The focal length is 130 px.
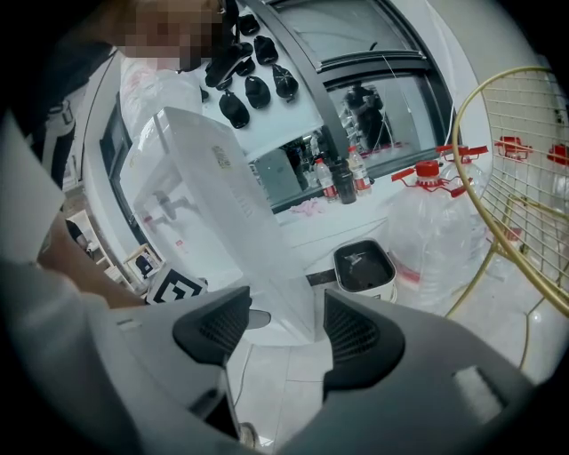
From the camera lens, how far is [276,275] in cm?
36.0

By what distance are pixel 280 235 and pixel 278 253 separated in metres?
0.097

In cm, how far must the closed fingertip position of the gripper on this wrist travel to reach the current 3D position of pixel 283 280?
31.6

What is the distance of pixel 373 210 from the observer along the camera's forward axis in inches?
19.49

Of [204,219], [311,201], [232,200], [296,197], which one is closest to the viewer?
[204,219]

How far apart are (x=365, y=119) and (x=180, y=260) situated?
3.806 ft

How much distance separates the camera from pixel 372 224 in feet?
1.687

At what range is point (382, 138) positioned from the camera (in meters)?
0.690

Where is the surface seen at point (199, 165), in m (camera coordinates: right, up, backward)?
(-0.171, 0.107, -0.214)

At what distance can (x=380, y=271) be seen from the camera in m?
0.429

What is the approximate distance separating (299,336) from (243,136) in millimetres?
1075

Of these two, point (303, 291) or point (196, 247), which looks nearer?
point (196, 247)

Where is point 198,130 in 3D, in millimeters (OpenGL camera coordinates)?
(-205, 208, -231)

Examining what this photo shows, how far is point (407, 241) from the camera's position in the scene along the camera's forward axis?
0.282 metres

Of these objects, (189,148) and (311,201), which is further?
(311,201)

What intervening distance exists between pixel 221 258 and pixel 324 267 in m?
0.499

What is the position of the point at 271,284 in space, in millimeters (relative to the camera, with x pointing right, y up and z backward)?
(-46, -161, -321)

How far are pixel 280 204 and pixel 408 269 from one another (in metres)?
0.747

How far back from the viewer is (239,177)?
0.359 m

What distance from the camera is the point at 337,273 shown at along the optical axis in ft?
1.496

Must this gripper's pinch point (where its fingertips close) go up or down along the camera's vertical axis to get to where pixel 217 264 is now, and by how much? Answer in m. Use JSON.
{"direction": "down", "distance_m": 0.054}

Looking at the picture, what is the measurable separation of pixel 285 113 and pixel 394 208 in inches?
30.09

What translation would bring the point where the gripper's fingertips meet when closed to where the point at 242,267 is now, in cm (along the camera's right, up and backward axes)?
(-9.4, -4.2, -16.0)

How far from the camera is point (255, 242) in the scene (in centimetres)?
32.7

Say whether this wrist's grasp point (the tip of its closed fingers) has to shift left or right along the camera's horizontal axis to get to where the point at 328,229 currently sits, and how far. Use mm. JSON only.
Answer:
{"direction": "right", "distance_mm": 174}

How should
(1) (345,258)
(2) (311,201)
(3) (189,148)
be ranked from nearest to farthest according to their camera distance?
(3) (189,148)
(1) (345,258)
(2) (311,201)

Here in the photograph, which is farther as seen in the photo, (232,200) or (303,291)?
(303,291)
